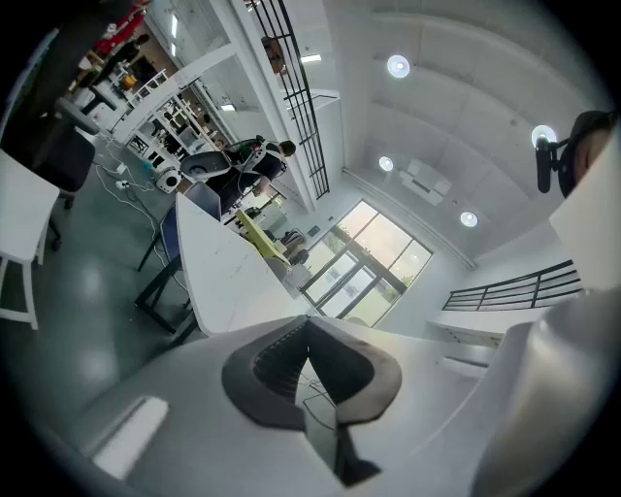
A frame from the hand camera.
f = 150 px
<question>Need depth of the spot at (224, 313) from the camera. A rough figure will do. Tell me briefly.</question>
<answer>Depth: 1 foot.</answer>
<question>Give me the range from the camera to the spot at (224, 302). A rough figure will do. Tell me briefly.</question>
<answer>Somewhere near 1 foot.</answer>
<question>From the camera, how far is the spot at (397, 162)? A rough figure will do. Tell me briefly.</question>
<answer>Somewhere near 13 feet.</answer>
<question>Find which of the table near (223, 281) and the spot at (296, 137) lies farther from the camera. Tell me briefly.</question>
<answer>the spot at (296, 137)</answer>
